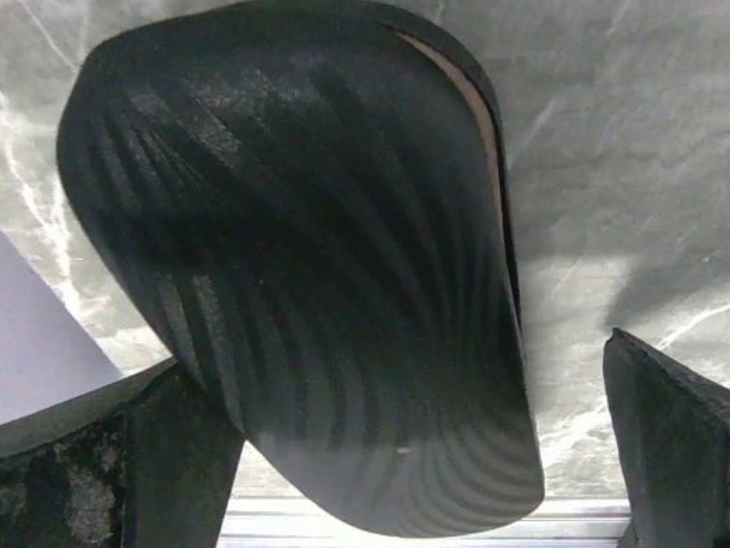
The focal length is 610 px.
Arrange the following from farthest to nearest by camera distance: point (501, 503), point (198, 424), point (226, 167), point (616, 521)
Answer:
point (616, 521) > point (501, 503) > point (198, 424) > point (226, 167)

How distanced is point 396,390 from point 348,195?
1.78 inches

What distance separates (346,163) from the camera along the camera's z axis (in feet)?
0.30

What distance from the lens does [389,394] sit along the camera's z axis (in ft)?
0.40

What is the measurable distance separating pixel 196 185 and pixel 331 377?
45 mm

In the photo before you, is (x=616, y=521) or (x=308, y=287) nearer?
(x=308, y=287)

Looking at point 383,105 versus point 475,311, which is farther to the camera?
point 475,311

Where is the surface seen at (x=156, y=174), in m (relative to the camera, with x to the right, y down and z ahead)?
(-0.030, -0.015, 0.094)

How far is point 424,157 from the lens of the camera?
0.09 m

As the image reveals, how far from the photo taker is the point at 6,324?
16.5cm

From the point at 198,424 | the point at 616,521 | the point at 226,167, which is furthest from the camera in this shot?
the point at 616,521

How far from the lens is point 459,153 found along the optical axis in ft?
0.30

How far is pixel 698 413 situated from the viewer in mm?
86

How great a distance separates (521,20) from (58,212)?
102mm

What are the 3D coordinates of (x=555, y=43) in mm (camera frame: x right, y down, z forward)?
(30, -37, 93)

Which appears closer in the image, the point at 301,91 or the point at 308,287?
the point at 301,91

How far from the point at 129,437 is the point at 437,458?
68mm

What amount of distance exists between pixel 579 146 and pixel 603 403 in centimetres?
9.8

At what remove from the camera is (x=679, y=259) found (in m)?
0.12

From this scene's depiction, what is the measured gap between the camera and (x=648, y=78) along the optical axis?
0.10 metres

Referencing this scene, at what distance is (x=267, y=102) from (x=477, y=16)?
0.114 feet

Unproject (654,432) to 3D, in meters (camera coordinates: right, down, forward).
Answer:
(0.052, 0.029, 0.104)

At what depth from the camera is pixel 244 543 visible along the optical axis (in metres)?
0.30
